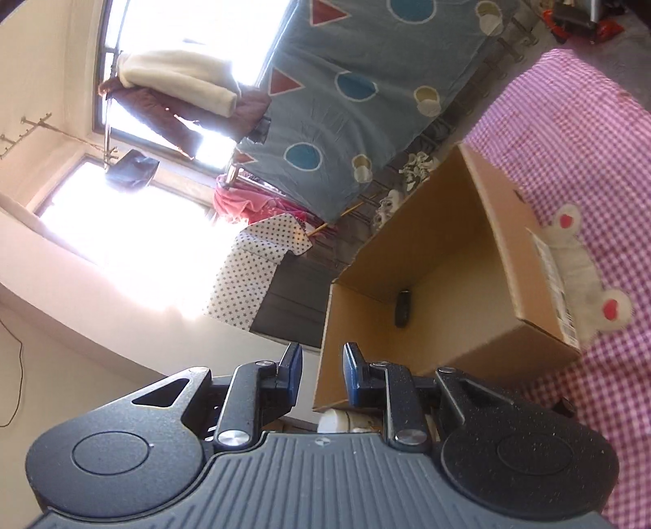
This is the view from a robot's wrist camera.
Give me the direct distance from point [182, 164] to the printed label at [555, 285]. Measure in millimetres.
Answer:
2479mm
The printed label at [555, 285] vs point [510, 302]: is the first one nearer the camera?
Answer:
Yes
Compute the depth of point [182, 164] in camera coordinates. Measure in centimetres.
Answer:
210.5cm
